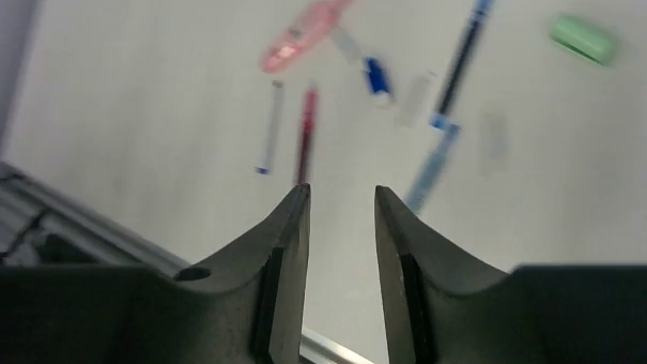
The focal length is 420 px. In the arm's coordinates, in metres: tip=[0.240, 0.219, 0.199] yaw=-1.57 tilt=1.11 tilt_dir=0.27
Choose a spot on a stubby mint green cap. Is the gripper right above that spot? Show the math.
Stubby mint green cap: pixel (582, 37)
Going straight down, the gripper lands at: (465, 204)
Offset right in the picture: about 0.087 m
Offset up in the picture: about 0.106 m
Picture right, in the arm's axes = (cos(yaw), sin(yaw)) = (cos(-1.57), sin(-1.57)) = (0.001, -1.000)
Picture up, in the arm's axes = (-sin(yaw), cos(yaw)) = (1.000, 0.001)
Move = offset right * picture right + offset up * picture up = 0.087 * (0.001, -1.000) + 0.106 * (1.000, 0.001) = (0.106, -0.087) m
Goal = tip + move = (0.240, 0.219) + (0.106, -0.087) = (0.346, 0.132) m
Distance to move = sqrt(0.106^2 + (-0.087)^2) = 0.137 m
Lined up (within 0.02 m)? 0.137 >= 0.02, so no
